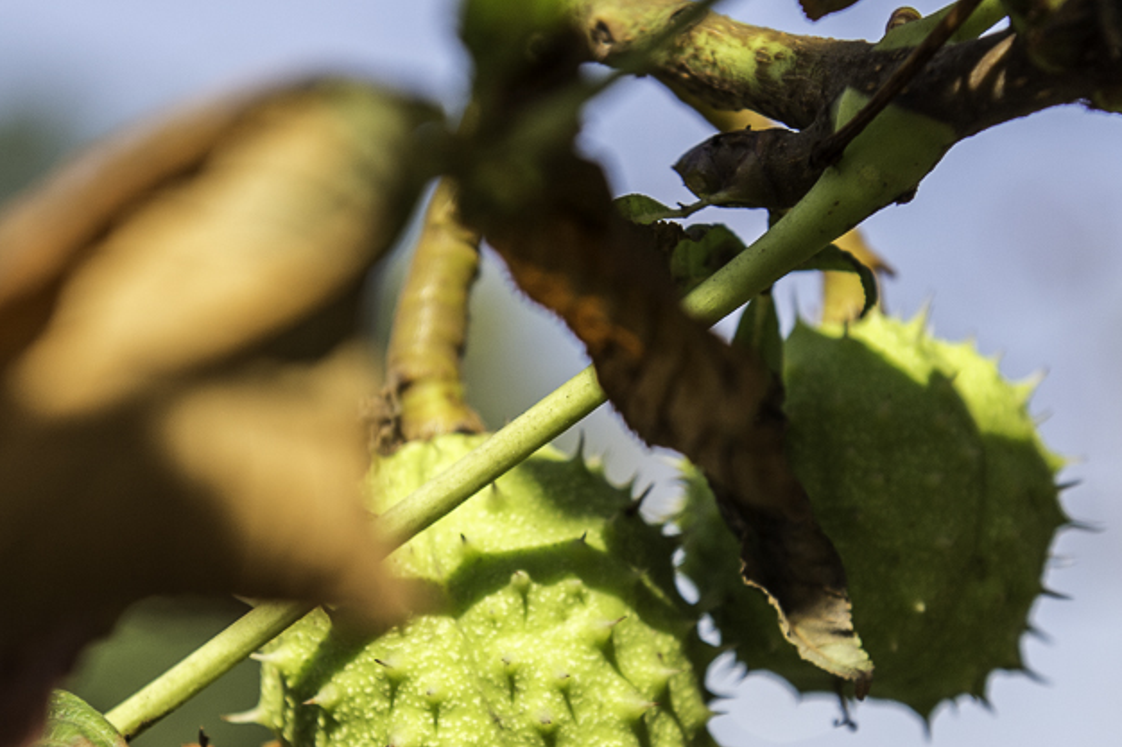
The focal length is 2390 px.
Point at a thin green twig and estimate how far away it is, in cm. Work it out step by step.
Position in the image: (558, 412)
Edges: (122, 728), (927, 149)
Apparent span = sqrt((927 - 122)**2 + (728 - 149)**2) = 992 px
Real span ~ 9.7 cm
Distance = focal length * real span / apparent span = 2390 * 9.7 / 992 = 23.4 cm
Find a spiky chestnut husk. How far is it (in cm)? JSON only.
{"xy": [504, 692], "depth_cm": 28.4}
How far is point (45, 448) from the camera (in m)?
0.153
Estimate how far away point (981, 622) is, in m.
0.311
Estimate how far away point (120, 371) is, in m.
0.154
